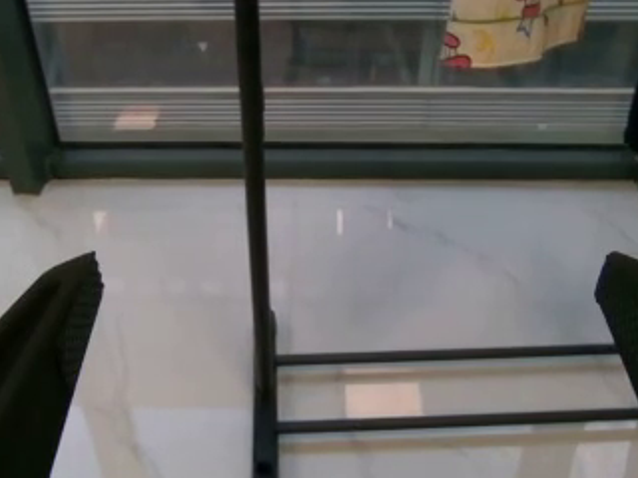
Operator: What's the distance to pixel (617,405) from the camera position?
Robot: 101.9 cm.
Operator: I want to know how far pixel (240,357) is from the camera.
Robot: 109.7 cm.
Operator: What depth does the camera see pixel (507,94) at?
Robot: 163.2 cm.
Operator: Where along the depth axis is pixel (210,383), counting from the camera?
Robot: 105.3 cm.
Operator: Give me the range from the camera to pixel (144,138).
Robot: 167.3 cm.
Operator: Which is nearer to the camera, would you say: pixel (188,445) or pixel (523,106)?
Robot: Pixel (188,445).
